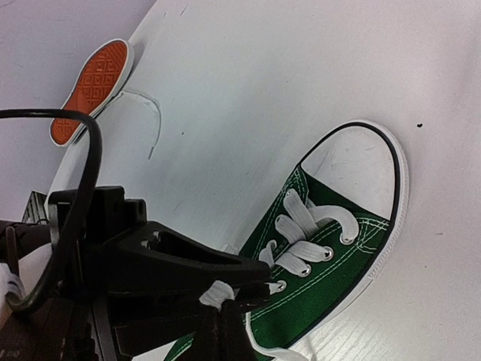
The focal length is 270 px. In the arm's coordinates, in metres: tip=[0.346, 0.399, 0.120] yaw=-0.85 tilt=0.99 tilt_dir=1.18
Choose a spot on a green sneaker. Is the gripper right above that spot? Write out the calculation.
Green sneaker: pixel (334, 219)
Going straight down, the gripper lands at: (298, 292)
Error right in the image ≈ 0.028 m
Error up in the image ≈ 0.042 m
Image right, in the arm's axes = (cos(yaw), sin(yaw)) = (cos(-0.85), sin(-0.85)) = (0.660, -0.751)
Image up, in the arm's axes = (-sin(yaw), cos(yaw)) = (0.751, 0.660)
Move = error right × image right + error up × image up = 0.028 × (0.660, -0.751) + 0.042 × (0.751, 0.660) = (0.050, 0.007) m
New position = tip + move = (0.346, 0.399) + (0.050, 0.007) = (0.396, 0.406) m
Length of the move = √(0.050² + 0.007²) = 0.050 m
Lined up (within 0.02 m)? 0.050 ≥ 0.02, so no
